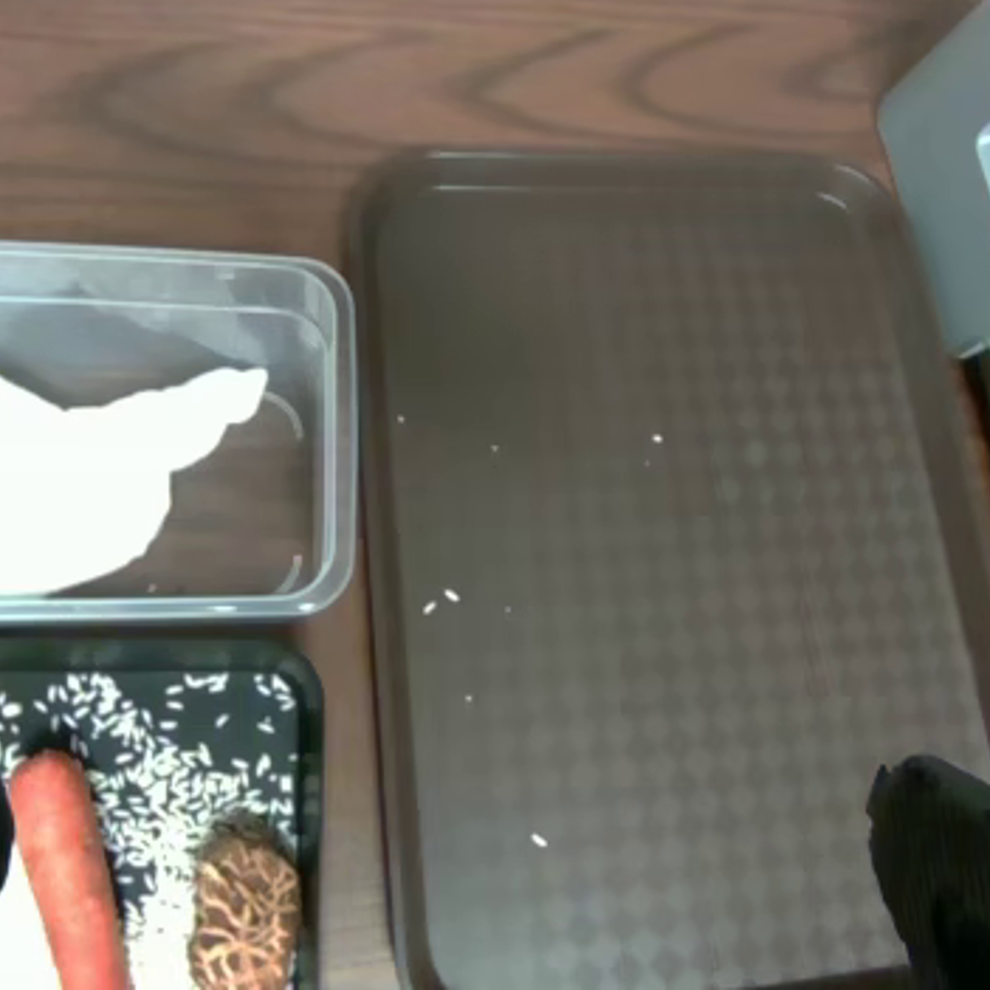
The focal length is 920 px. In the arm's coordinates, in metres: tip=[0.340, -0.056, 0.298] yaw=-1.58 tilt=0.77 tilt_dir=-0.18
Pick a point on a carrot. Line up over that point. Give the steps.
Carrot: at (49, 791)
Going straight down, the gripper lands at: (326, 779)
Error right in the image ≈ -0.103 m
Error up in the image ≈ -0.005 m
Image right, in the arm's axes = (cos(yaw), sin(yaw)) = (cos(-1.58), sin(-1.58)) = (-0.009, -1.000)
Image up, in the arm's axes = (-sin(yaw), cos(yaw)) = (1.000, -0.009)
Move = error right × image right + error up × image up = -0.103 × (-0.009, -1.000) + (-0.005) × (1.000, -0.009) = (-0.004, 0.103) m
Goal = tip + move = (0.340, -0.056) + (-0.004, 0.103) = (0.336, 0.047) m
Length of the move = √((-0.004)² + 0.103²) = 0.103 m
Already lined up (within 0.02 m)? 0.103 ≥ 0.02, so no
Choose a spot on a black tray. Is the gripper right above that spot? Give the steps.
Black tray: at (681, 593)
Going straight down, the gripper lands at: (326, 779)
Error right in the image ≈ 0.159 m
Error up in the image ≈ 0.082 m
Image right, in the arm's axes = (cos(yaw), sin(yaw)) = (cos(-1.58), sin(-1.58)) = (-0.009, -1.000)
Image up, in the arm's axes = (-sin(yaw), cos(yaw)) = (1.000, -0.009)
Move = error right × image right + error up × image up = 0.159 × (-0.009, -1.000) + 0.082 × (1.000, -0.009) = (0.081, -0.160) m
Goal = tip + move = (0.340, -0.056) + (0.081, -0.160) = (0.421, -0.216) m
Length of the move = √(0.081² + (-0.160)²) = 0.179 m
Lined up (within 0.02 m)? 0.179 ≥ 0.02, so no
